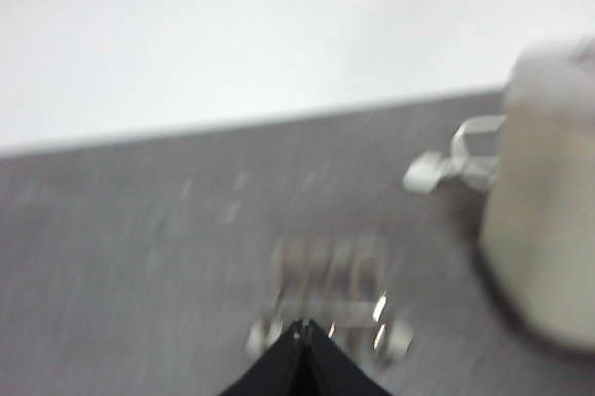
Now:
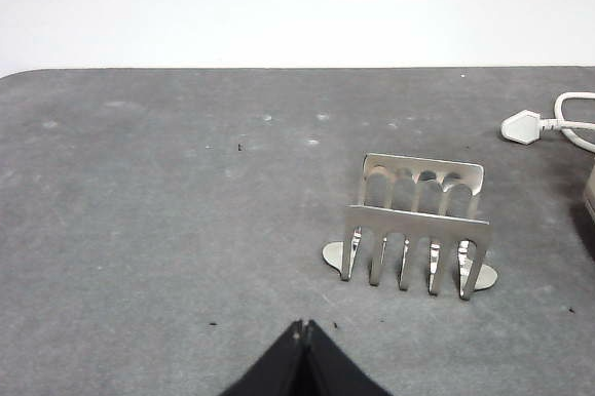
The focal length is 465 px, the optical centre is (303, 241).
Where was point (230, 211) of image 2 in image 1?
[155, 305]
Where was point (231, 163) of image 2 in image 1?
[153, 248]
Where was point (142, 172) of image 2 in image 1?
[61, 273]
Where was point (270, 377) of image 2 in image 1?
on the gripper
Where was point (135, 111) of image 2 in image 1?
[48, 199]
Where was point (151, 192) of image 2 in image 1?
[72, 295]
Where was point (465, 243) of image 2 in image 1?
[381, 306]
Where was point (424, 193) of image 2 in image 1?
[341, 255]
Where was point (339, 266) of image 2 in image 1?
hidden
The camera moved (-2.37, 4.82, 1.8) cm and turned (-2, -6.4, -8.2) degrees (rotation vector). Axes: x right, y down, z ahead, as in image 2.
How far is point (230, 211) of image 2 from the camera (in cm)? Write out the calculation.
Same point in image 1: (155, 305)
Lens distortion: small
Corrected for the turn = (155, 305) rotated by (2, 6.4, 8.2) degrees = (205, 270)
Disparity in y = 270 - 211 = 59 px
Pixels from centre = 270 - 241 = 29 px
Depth = (focal length × move down - pixels from centre × move ahead) / disparity = (465 × 4.82 - 29 × 1.8) / 59 = (2241.3 - 52.2) / 59 = 2189.1 / 59 = 37.1 cm
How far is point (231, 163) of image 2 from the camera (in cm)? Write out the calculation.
Same point in image 1: (153, 248)
Lens distortion: small
Corrected for the turn = (153, 248) rotated by (2, 6.4, 8.2) degrees = (210, 215)
Disparity in y = 215 - 163 = 52 px
Pixels from centre = 215 - 241 = -26 px
Depth = (focal length × move down - pixels from centre × move ahead) / disparity = (465 × 4.82 - (-26) × 1.8) / 52 = (2241.3 - (-46.8)) / 52 = 2288.1 / 52 = 44.0 cm
